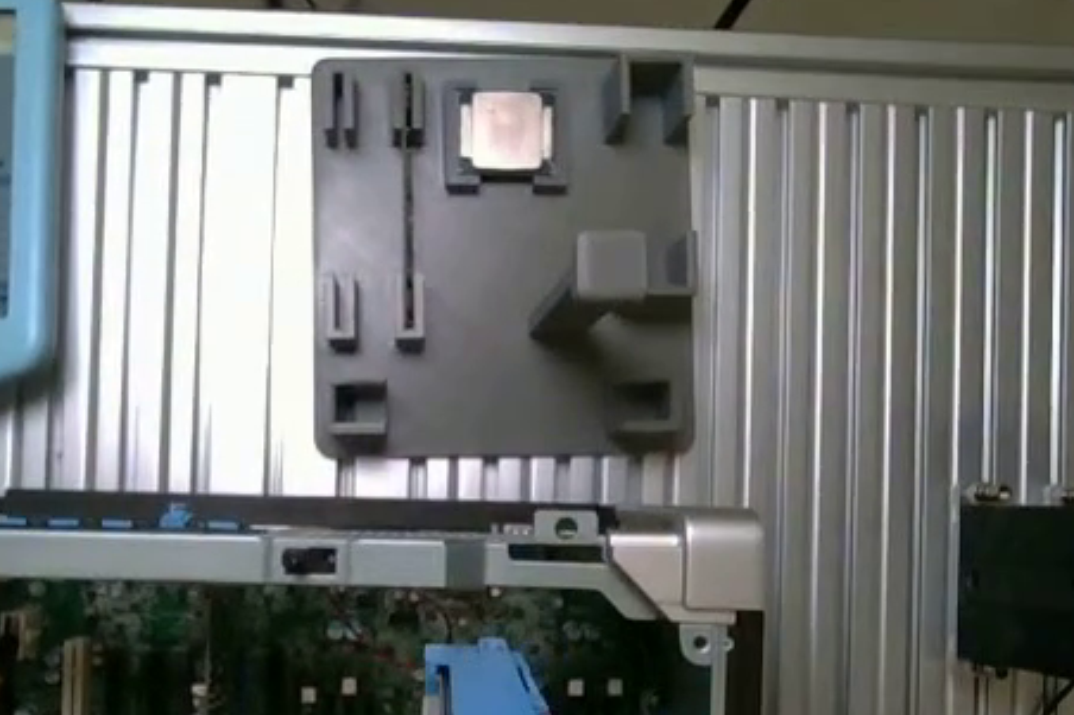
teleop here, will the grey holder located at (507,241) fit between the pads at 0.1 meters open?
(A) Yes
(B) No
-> (B) No
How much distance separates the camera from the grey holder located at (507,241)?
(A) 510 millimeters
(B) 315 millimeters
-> (A) 510 millimeters
